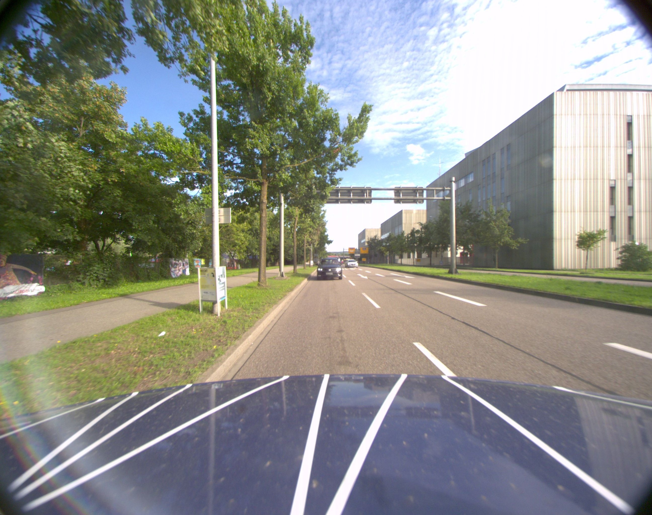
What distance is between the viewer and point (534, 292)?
337 inches

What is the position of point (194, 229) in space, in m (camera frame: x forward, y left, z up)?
(19.55, 11.34, 2.62)

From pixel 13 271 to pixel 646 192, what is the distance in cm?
5863

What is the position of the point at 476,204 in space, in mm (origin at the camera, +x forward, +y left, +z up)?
(45892, -29900, 11198)

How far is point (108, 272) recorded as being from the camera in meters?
12.3

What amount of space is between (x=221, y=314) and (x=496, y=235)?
113 ft

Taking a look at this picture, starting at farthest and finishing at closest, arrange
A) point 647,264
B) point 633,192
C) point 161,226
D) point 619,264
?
point 633,192 > point 619,264 > point 647,264 > point 161,226

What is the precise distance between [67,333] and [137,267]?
1284 cm

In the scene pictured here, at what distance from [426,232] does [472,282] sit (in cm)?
4055

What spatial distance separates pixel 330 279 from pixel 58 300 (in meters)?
14.1

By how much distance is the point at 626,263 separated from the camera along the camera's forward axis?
1023 inches

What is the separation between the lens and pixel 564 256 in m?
30.1

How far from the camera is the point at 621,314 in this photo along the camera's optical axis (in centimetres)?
590

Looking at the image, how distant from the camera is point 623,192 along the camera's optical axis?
30.2 meters

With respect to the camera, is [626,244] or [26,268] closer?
[26,268]

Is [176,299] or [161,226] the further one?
[161,226]

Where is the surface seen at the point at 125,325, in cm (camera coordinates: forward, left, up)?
(553, 487, -157)

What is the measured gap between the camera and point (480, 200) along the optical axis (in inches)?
1770

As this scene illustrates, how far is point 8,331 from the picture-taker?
494 centimetres

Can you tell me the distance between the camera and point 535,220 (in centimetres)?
3279

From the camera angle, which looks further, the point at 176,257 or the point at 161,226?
the point at 176,257

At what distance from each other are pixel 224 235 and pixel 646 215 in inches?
2206

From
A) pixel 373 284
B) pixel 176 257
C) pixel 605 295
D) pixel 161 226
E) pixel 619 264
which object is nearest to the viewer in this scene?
pixel 605 295
